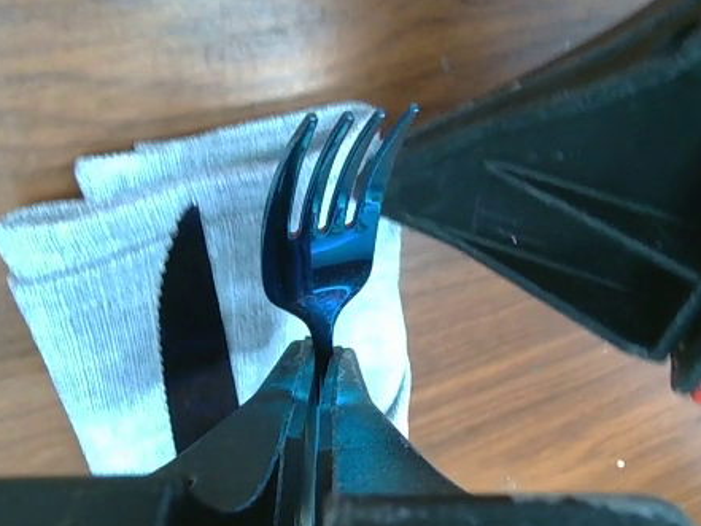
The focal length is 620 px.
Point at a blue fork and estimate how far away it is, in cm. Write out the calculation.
Position in the image: (317, 267)
Opposite edges: (264, 214), (374, 246)
Size in the image = √((374 − 264)² + (246 − 214)²) = 115 px
Real size ≈ 2.4 cm
Depth = focal length × real size ÷ size in the image = 620 × 2.4 ÷ 115 = 12.9 cm
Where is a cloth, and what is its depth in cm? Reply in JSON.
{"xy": [83, 258], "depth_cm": 13.0}
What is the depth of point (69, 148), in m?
0.138
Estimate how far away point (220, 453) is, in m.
0.083
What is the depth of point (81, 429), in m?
0.148
